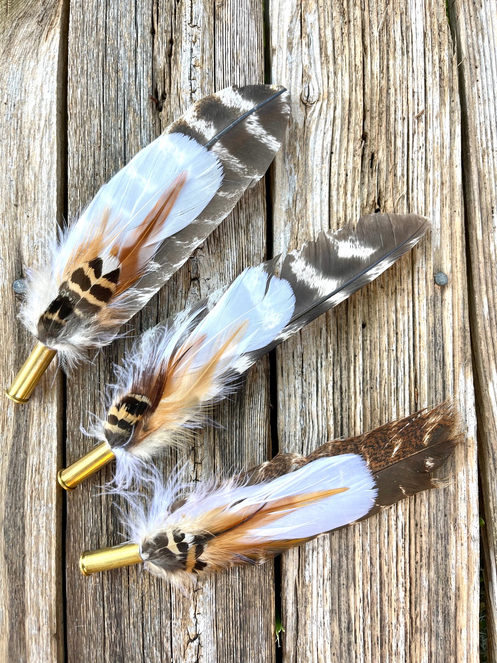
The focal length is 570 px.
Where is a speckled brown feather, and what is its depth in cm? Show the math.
Position in the image: (387, 454)
Edge pixels: (240, 480), (462, 438)
Size in the image = sqrt((462 - 240)**2 + (480 - 438)**2) = 226 px
Real size ~ 11.7 cm
Distance from the camera = focal length * real size / size in the image = 570 * 11.7 / 226 = 29.5 cm
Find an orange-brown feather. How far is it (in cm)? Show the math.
Position in the image: (246, 523)
Edge pixels: (201, 556), (346, 487)
Size in the image = sqrt((346 - 201)**2 + (556 - 487)**2) = 161 px
Real size ~ 8.1 cm
Distance from the camera = focal length * real size / size in the image = 570 * 8.1 / 161 = 28.7 cm
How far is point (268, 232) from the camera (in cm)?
31.8
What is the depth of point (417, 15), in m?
0.32
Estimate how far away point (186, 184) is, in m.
0.29
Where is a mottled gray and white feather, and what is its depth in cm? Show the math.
Position in the image: (236, 333)
Edge pixels: (99, 437), (419, 217)
Size in the image = sqrt((419 - 99)**2 + (437 - 217)**2) = 388 px
Real size ~ 19.9 cm
Distance from the camera = focal length * real size / size in the image = 570 * 19.9 / 388 = 29.2 cm
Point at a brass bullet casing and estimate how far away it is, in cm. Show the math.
Position in the image: (110, 558)
Edge pixels: (79, 564), (139, 552)
Size in the image = sqrt((139 - 79)**2 + (564 - 552)**2) = 61 px
Real size ~ 3.0 cm
Distance from the camera = focal length * real size / size in the image = 570 * 3.0 / 61 = 28.0 cm
